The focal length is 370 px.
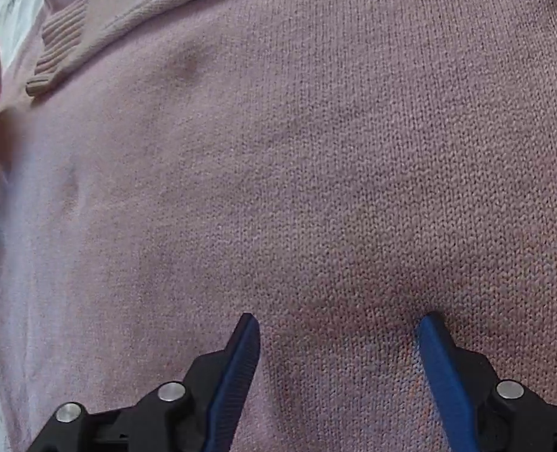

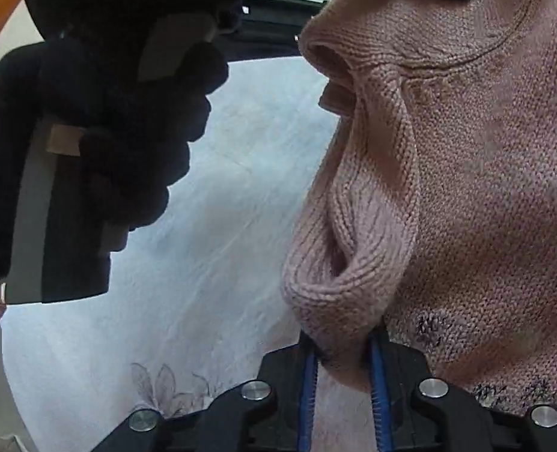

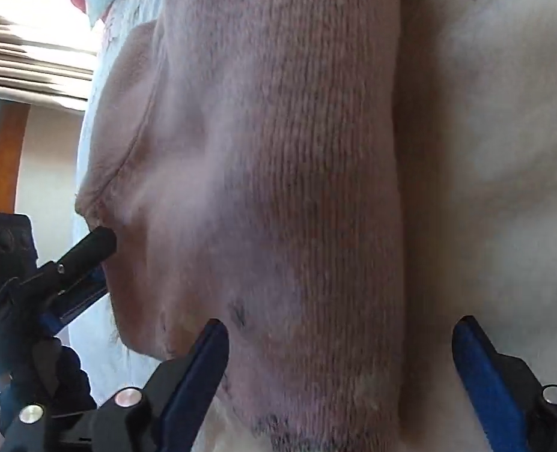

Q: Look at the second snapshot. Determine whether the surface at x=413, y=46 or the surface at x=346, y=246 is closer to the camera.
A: The nearer one is the surface at x=346, y=246.
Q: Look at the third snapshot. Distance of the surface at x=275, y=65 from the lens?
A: I'd say 0.095 metres.
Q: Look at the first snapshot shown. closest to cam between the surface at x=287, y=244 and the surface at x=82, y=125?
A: The surface at x=287, y=244 is in front.
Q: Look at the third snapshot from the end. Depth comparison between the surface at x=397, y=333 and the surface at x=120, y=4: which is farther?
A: It would be the surface at x=120, y=4.
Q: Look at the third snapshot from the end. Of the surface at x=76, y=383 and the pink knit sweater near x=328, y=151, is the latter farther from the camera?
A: No
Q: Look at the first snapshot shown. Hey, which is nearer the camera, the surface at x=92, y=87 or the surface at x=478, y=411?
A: The surface at x=478, y=411, I think.
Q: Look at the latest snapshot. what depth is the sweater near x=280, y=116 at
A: It's about 0.096 metres away.
